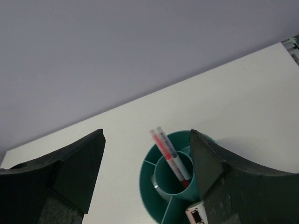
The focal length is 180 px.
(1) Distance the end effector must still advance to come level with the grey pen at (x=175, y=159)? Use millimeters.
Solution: Approx. 37 millimeters.
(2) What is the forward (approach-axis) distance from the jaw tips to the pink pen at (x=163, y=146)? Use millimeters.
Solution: About 49 millimeters.
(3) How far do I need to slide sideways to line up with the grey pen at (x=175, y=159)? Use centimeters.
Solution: Around 4 centimeters right.
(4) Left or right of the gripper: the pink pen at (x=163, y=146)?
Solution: The pink pen at (x=163, y=146)? right.
